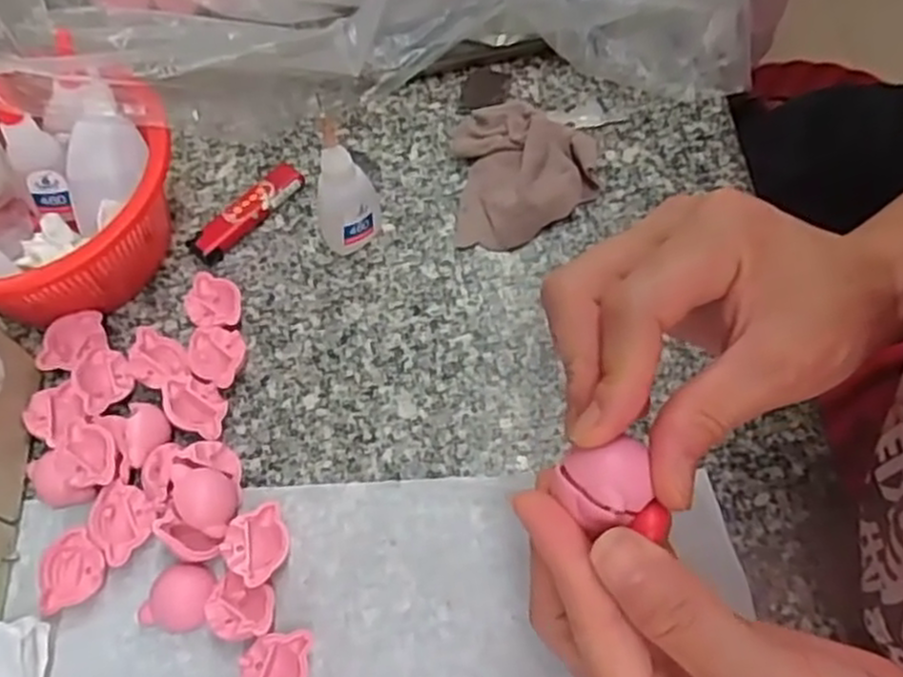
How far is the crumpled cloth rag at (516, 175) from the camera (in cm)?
43.4
